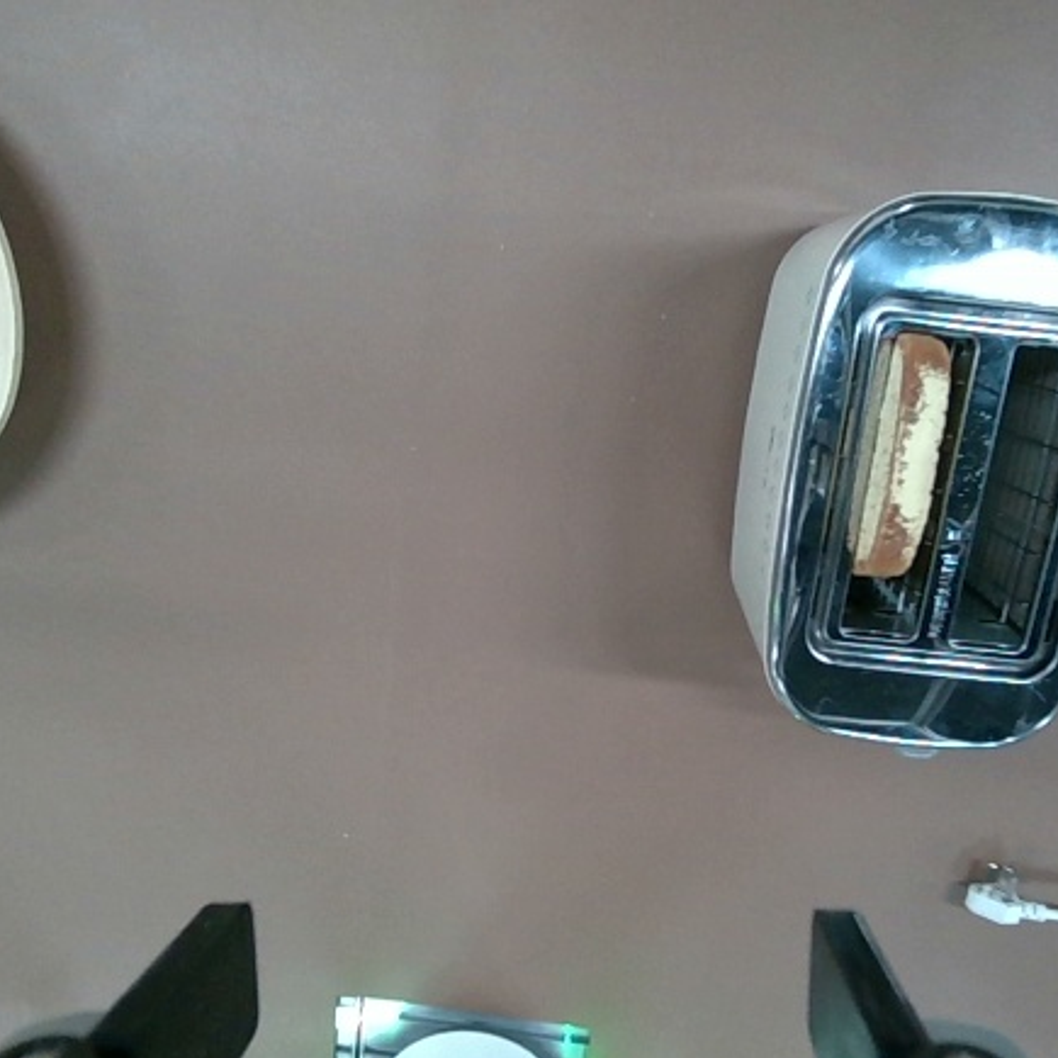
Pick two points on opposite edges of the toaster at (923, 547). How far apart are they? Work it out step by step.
Physical span ≈ 24.5 cm
Edges: (886, 740), (991, 195)
Span in pixels = √((991 − 886)² + (740 − 195)²) = 555 px
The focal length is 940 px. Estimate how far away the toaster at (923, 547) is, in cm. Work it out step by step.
Distance from the camera = focal length × physical span ÷ span in pixels = 940 × 24.5 ÷ 555 = 41.5 cm
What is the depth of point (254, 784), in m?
0.67
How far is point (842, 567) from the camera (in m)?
0.43
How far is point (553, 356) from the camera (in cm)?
58.0
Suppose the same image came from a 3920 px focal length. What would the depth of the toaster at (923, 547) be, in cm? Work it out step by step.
Distance from the camera = focal length × physical span ÷ span in pixels = 3920 × 24.5 ÷ 555 = 173.0 cm
